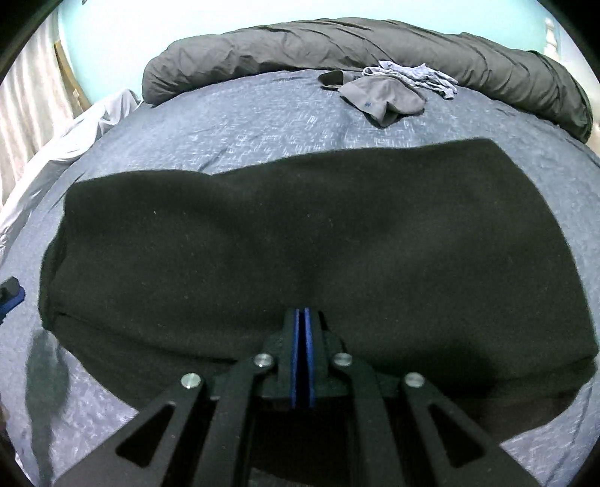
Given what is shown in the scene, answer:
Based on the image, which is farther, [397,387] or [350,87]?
[350,87]

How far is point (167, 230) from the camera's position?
128 mm

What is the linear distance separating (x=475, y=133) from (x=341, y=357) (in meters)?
0.40

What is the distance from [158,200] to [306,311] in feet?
0.41

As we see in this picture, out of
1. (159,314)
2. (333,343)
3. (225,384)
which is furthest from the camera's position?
(159,314)

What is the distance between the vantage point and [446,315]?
8.9cm

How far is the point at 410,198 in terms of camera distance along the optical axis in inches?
4.93

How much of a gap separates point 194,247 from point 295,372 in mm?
90

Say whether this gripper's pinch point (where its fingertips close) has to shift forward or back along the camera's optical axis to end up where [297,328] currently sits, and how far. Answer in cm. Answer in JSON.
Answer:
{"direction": "back", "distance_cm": 3.3}

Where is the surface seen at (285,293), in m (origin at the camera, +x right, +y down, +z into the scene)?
(-0.007, 0.018, 0.115)

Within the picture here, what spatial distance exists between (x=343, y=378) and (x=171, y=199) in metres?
0.14

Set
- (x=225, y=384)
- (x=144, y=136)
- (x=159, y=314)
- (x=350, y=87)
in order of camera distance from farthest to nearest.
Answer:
(x=144, y=136)
(x=350, y=87)
(x=159, y=314)
(x=225, y=384)

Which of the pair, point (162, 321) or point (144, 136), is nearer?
point (162, 321)

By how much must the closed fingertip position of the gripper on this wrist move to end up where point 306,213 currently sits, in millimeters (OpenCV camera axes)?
(3, -61, 0)

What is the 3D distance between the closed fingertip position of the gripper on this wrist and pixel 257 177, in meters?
0.10

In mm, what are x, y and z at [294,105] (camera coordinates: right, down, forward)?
(-8, -261, 333)

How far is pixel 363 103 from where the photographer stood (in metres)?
0.29

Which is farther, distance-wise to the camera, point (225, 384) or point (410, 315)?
point (410, 315)

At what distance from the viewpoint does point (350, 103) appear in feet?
1.05

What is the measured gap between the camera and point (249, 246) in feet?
0.41

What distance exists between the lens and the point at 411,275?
0.340 feet

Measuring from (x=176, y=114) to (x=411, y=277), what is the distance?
63.1 cm

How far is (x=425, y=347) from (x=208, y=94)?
0.73 meters

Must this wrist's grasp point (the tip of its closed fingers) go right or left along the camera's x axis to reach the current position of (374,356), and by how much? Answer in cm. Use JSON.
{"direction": "right", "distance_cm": 3.3}

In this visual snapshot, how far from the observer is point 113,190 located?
138mm

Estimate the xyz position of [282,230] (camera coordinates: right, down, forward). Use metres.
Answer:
(-0.009, -0.015, 0.127)

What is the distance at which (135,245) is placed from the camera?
12.6 cm
